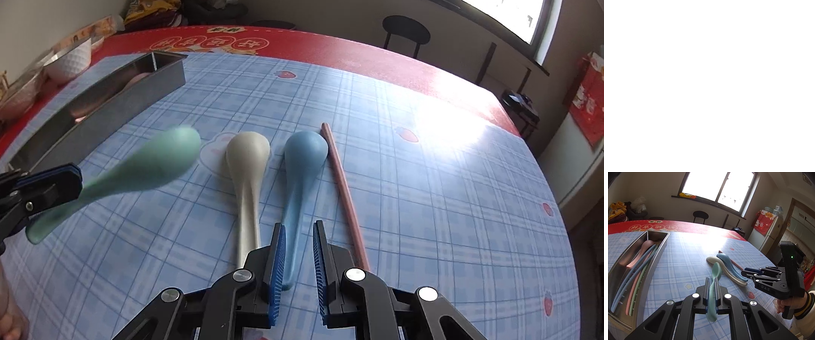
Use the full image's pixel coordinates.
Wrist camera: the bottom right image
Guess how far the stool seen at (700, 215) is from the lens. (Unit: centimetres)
115.2
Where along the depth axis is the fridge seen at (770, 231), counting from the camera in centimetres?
136.6
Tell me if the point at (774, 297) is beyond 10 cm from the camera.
Yes
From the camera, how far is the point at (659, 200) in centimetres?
78.9
